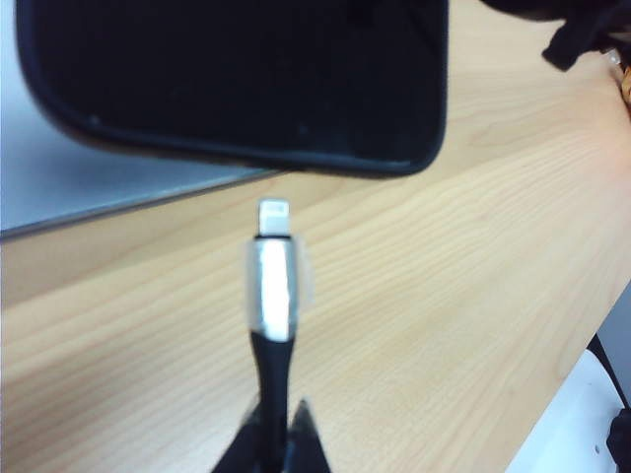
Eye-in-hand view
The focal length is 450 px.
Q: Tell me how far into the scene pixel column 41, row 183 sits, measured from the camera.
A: roughly 13.3 centimetres
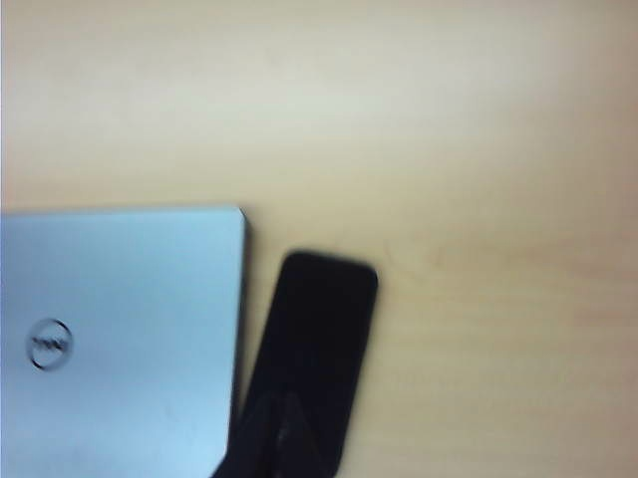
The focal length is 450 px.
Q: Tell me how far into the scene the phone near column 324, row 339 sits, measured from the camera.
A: roughly 34.9 centimetres
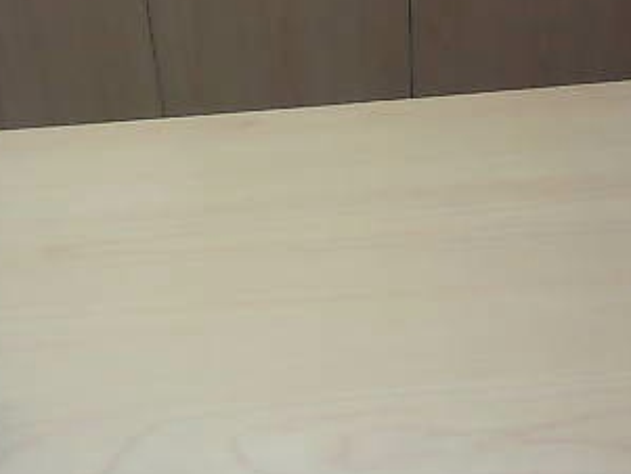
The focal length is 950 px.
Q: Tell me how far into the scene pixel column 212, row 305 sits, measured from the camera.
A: roughly 46.4 centimetres
